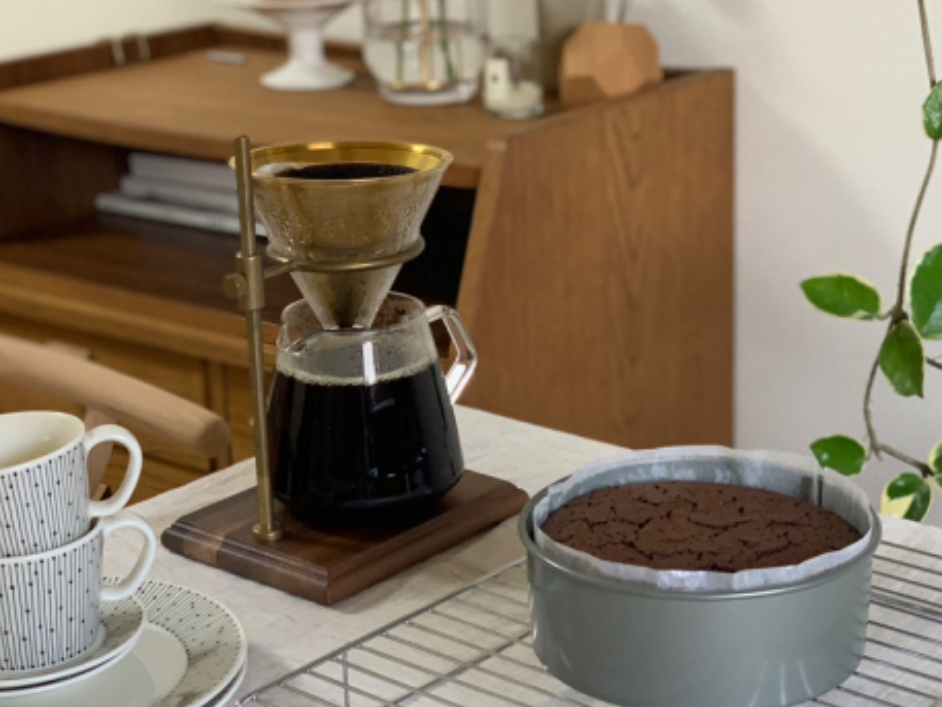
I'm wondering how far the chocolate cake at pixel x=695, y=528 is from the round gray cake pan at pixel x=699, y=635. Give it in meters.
About 0.09 m.

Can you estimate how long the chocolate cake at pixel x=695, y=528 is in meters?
0.16 m or so.

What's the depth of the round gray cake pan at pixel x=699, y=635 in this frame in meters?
1.19 m from the camera.

